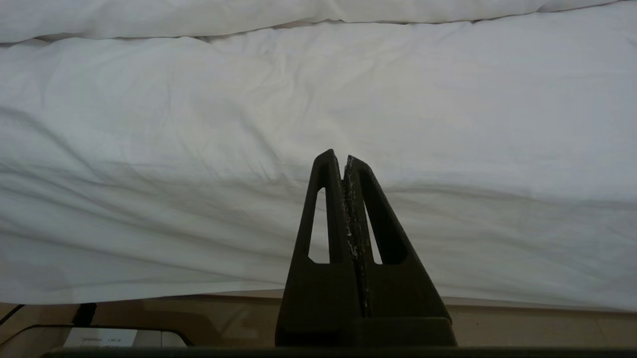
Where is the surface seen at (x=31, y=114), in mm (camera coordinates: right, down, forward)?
(-280, -64, 311)

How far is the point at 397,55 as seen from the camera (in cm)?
38.0

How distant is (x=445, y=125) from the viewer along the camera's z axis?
32.6cm

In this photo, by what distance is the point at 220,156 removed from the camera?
0.307 metres

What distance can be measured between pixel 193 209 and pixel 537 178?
1.142ft

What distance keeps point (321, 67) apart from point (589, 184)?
0.298m

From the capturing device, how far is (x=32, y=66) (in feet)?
1.134

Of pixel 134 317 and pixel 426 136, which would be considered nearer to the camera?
pixel 426 136

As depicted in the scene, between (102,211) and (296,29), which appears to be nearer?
(102,211)

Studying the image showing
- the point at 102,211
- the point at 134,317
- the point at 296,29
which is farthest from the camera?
the point at 134,317

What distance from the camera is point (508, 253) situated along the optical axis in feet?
1.227

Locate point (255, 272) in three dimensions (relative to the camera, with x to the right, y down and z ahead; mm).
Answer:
(-85, 122, 426)

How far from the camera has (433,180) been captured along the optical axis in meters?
0.314

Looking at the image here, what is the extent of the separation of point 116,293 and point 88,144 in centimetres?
25.4

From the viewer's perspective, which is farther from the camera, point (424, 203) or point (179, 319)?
point (179, 319)

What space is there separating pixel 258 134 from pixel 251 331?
0.575m

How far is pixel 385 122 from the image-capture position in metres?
0.324

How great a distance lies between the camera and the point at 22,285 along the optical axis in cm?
45.1

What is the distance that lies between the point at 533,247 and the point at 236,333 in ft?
2.035

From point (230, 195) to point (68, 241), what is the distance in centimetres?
23.8

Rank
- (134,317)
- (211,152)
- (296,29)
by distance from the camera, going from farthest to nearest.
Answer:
(134,317), (296,29), (211,152)

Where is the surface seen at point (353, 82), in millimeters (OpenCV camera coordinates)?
(36, -105, 347)

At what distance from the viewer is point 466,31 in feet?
1.385
